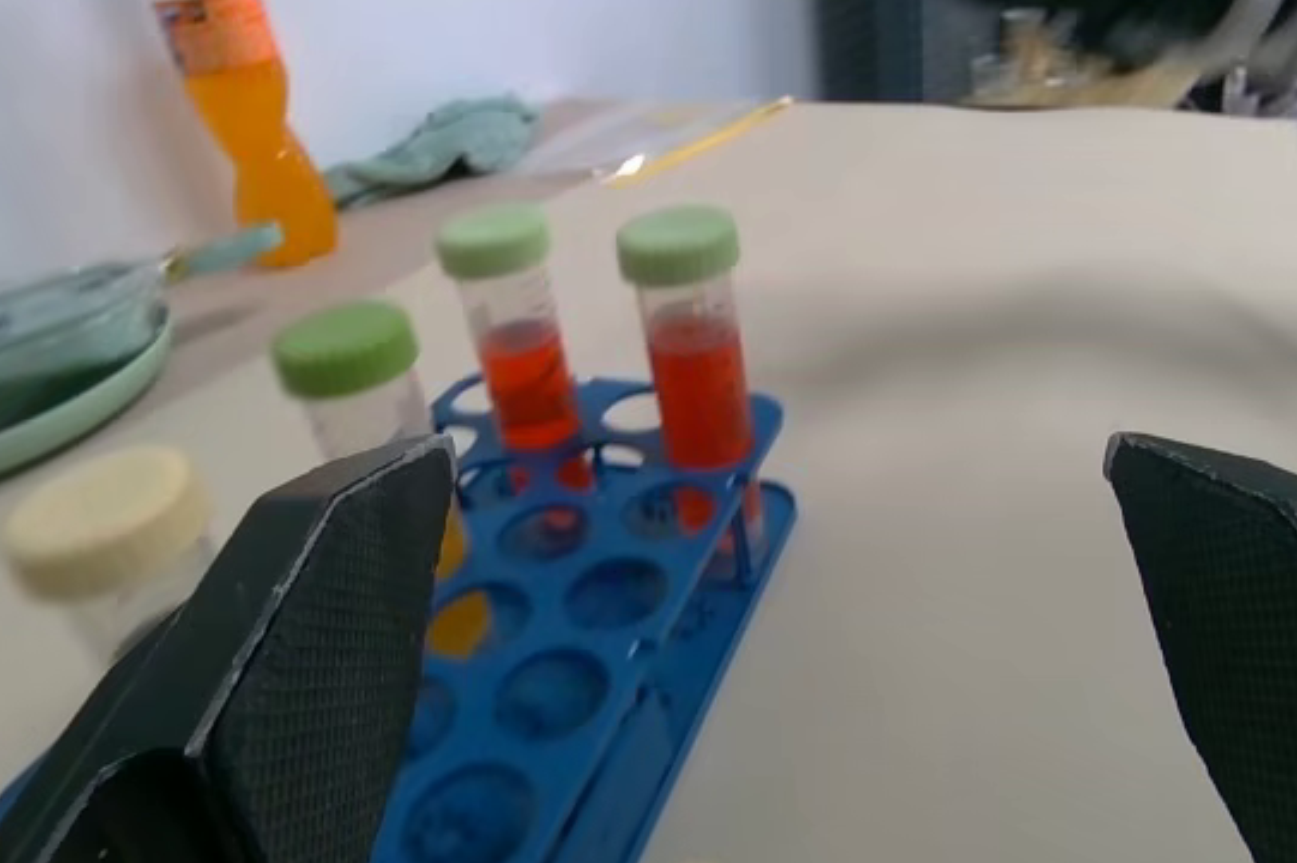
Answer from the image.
**Quick check: width of the green cap seen at (344, 351)?**
Something like 31 mm.

**Find the distance between the green cap seen at (344, 351) and the camera.**
About 215 mm.

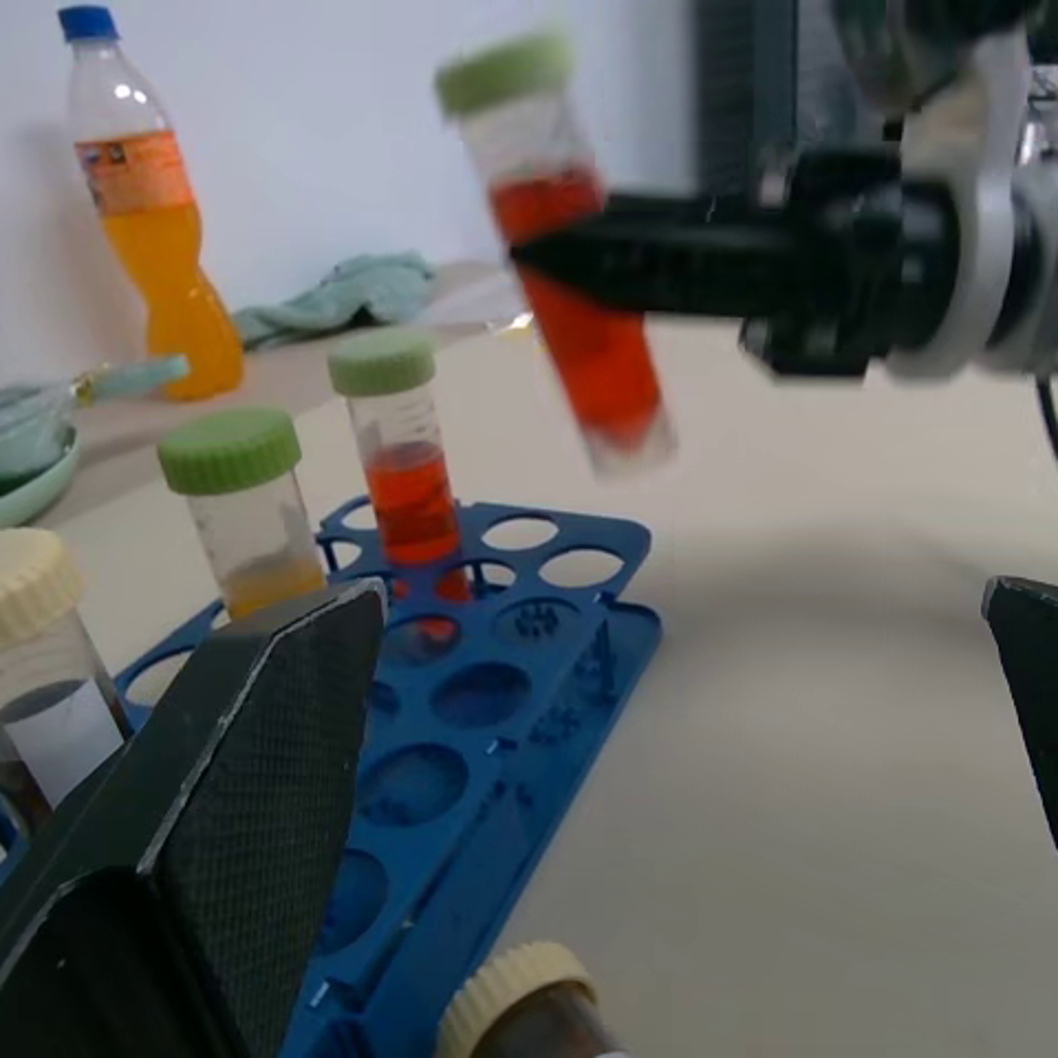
**Find the distance between the green cap seen at (239, 450) and the camera.**
About 208 mm.

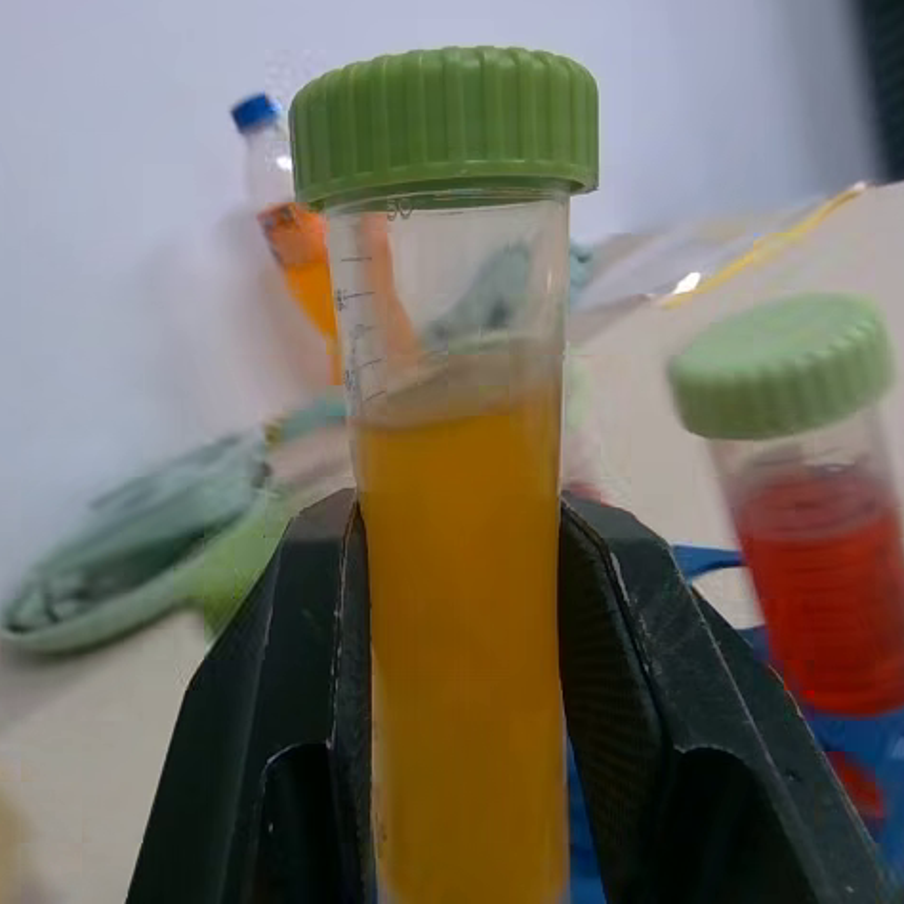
**Find the distance between the green cap seen at (477, 117) and the camera.**
About 70 mm.

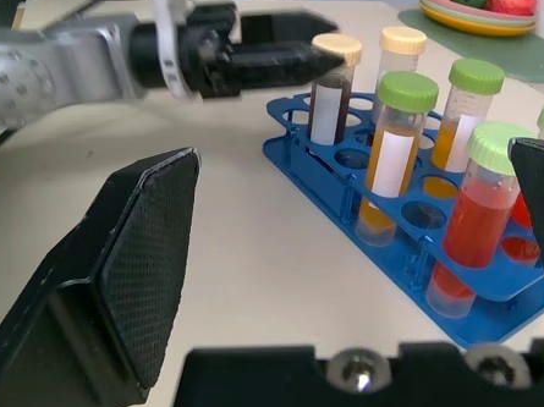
**Find the distance between the green cap seen at (406, 91) and the camera.**
About 280 mm.

